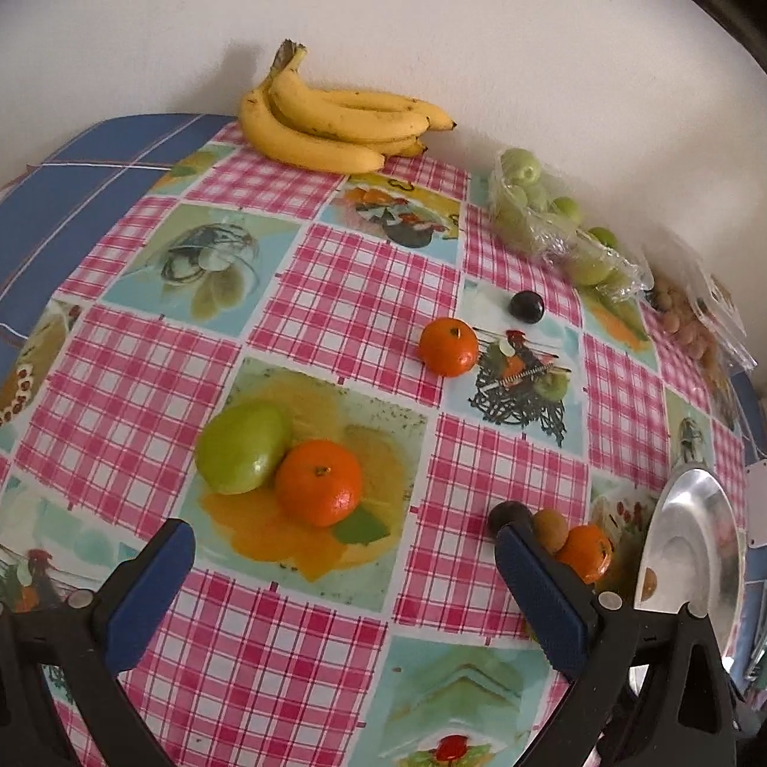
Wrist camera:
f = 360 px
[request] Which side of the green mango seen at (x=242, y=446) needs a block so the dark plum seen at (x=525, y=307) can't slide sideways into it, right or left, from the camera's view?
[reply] right
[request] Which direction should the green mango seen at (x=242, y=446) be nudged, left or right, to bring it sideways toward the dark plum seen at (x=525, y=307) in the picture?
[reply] right
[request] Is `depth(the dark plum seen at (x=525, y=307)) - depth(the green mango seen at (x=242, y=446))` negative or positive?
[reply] positive
